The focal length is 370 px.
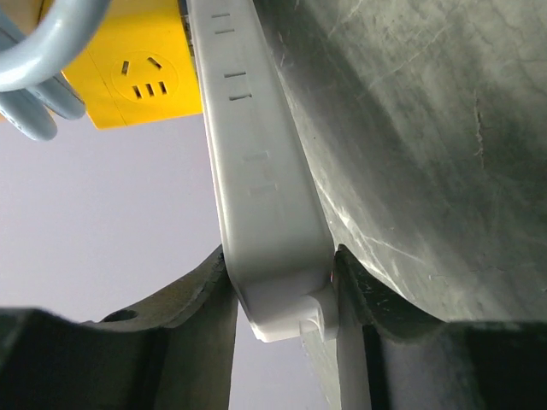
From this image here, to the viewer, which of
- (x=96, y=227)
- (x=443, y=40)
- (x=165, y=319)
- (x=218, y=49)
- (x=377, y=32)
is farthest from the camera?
(x=96, y=227)

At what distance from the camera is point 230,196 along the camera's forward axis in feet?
0.376

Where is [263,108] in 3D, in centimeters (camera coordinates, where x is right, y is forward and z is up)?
(-0.3, 13.2, 3.4)

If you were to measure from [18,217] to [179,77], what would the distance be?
551 millimetres

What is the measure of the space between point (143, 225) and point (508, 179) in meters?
0.618

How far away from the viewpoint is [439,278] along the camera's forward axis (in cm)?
14.0

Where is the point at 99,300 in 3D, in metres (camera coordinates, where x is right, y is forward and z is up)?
(-0.275, 0.611, -0.152)

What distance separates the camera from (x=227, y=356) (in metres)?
0.109

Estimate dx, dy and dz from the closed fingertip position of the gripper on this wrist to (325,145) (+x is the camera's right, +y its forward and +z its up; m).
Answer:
(0.023, 0.069, 0.054)

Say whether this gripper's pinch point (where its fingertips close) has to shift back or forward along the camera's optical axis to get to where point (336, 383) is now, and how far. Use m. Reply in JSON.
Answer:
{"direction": "forward", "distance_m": 0.306}

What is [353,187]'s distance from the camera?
19.7 cm

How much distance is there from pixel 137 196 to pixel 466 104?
61.9 centimetres

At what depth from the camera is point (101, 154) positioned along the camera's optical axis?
25.64 inches

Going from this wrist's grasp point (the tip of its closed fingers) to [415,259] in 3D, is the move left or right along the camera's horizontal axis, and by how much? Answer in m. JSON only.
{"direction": "right", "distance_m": 0.054}

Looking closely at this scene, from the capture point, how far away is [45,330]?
40mm

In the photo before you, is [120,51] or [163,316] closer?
[163,316]

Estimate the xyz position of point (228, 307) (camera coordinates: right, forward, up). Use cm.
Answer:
(-1.3, 10.9, -3.0)

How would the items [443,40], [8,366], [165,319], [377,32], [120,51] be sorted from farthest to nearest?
1. [120,51]
2. [377,32]
3. [443,40]
4. [165,319]
5. [8,366]

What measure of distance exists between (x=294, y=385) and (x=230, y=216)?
23.78 inches

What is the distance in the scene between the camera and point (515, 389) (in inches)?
1.11

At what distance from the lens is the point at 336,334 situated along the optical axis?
0.404 ft

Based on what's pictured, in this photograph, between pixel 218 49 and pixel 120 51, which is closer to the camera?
pixel 218 49

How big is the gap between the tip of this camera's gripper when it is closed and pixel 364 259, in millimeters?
82

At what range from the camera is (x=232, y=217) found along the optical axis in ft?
0.364

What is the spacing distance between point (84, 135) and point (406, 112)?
0.645 m

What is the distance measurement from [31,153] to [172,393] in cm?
69.0

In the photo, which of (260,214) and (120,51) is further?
(120,51)
